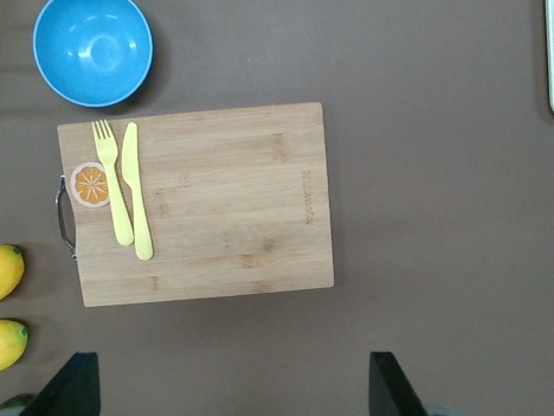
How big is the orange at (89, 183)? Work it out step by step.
True span ≈ 5.5 cm
Edges: (89, 162), (89, 206)
Span in pixels = 206 - 162 = 44 px
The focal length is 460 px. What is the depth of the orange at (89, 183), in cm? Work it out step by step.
Depth = focal length · true span / span in pixels = 460 · 5.5 / 44 = 57.5 cm
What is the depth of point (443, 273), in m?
0.61
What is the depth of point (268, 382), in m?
0.63
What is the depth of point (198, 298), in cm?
59.9
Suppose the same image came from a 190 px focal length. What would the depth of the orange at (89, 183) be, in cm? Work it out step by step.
Depth = focal length · true span / span in pixels = 190 · 5.5 / 44 = 23.8 cm
